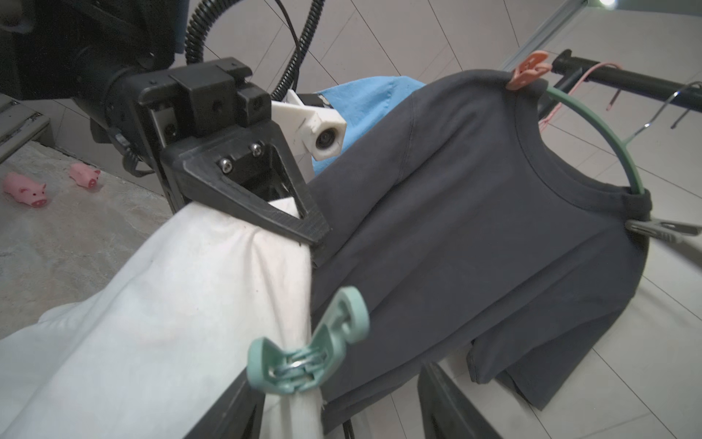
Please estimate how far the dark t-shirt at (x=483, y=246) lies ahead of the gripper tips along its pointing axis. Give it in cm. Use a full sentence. Along where the gripper points, the separation between its tips and the dark t-shirt at (x=483, y=246) is 22.9 cm.
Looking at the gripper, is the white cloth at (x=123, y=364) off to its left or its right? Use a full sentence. To bring the tool in line with the white cloth at (x=123, y=364), nudge it left.
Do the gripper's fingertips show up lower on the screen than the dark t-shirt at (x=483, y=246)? Yes.
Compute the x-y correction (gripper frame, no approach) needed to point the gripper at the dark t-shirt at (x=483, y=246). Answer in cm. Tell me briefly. Move 19.2 cm to the right and 7.5 cm down.
